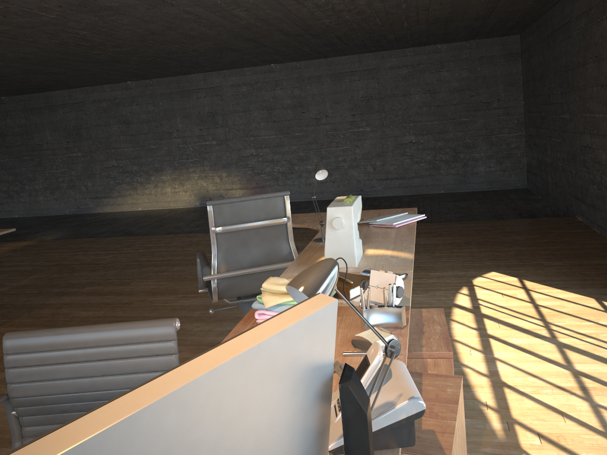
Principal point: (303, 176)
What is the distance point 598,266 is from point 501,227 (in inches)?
65.7

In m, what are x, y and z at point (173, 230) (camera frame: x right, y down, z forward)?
(-2.00, 0.83, 8.09)

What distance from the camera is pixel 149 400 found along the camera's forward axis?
471 millimetres

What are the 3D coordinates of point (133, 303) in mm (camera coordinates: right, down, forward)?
(-1426, 1061, 4392)

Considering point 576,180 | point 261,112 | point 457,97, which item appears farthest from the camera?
point 261,112

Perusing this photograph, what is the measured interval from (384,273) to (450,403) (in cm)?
41

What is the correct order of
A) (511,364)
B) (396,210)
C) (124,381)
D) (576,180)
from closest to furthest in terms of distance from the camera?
(124,381)
(511,364)
(396,210)
(576,180)

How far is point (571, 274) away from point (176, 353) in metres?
3.63

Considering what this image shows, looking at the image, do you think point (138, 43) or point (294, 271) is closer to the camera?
point (294, 271)

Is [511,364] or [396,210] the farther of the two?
[396,210]

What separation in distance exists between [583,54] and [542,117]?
85.1 inches

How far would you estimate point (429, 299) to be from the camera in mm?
3836

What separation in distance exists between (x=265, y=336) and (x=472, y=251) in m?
4.77

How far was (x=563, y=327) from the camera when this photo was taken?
3146mm

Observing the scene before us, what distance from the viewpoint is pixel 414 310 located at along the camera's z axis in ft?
6.95

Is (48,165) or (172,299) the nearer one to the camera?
(172,299)

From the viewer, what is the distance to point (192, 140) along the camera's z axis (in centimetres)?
1028

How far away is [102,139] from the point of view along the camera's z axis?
422 inches

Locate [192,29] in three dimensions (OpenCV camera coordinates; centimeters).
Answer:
(-123, -164, 583)

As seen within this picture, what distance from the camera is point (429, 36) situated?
798cm

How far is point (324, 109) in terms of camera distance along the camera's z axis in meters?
9.63

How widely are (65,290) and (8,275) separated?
1.26m

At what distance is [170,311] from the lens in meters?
4.08
